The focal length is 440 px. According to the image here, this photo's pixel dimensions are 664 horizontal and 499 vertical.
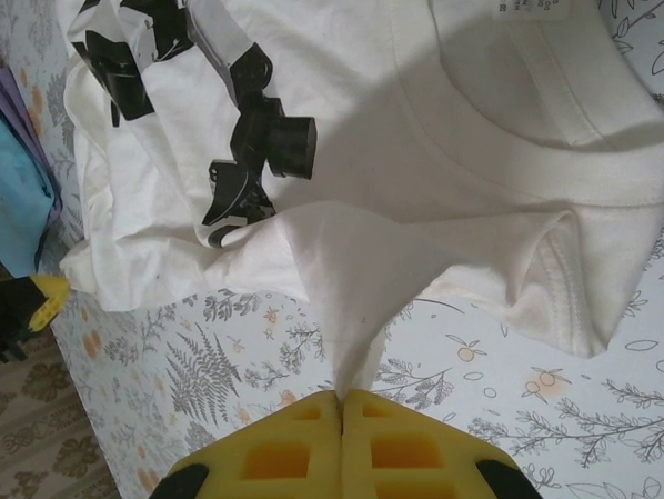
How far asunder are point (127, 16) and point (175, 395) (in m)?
0.363

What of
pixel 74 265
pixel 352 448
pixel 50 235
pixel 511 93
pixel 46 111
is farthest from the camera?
pixel 50 235

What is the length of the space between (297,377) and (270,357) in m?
0.029

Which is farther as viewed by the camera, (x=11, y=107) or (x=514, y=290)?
(x=11, y=107)

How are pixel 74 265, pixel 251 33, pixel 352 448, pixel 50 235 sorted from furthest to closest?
pixel 50 235
pixel 74 265
pixel 251 33
pixel 352 448

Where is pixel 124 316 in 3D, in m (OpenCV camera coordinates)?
(-0.241, 0.077, 0.504)

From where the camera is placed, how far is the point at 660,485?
7.21 inches

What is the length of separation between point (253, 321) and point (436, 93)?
0.723 feet

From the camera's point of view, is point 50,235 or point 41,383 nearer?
point 50,235

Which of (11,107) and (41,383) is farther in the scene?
(41,383)

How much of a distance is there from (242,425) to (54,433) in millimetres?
546

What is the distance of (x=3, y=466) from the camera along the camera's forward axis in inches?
26.97

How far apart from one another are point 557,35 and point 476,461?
6.58 inches

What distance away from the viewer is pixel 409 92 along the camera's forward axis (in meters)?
0.210

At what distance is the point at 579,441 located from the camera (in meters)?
0.201

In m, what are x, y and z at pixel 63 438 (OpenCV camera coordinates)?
(-0.463, 0.326, 0.746)

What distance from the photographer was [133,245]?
397 mm

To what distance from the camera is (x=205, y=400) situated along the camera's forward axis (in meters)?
0.428

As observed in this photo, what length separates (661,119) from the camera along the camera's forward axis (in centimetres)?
15.2

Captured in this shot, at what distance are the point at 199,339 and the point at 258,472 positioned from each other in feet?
1.169

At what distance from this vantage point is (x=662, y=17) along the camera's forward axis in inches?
5.70

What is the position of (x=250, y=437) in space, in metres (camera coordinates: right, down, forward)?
(-0.013, 0.031, 0.071)

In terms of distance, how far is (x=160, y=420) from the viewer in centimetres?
51.7
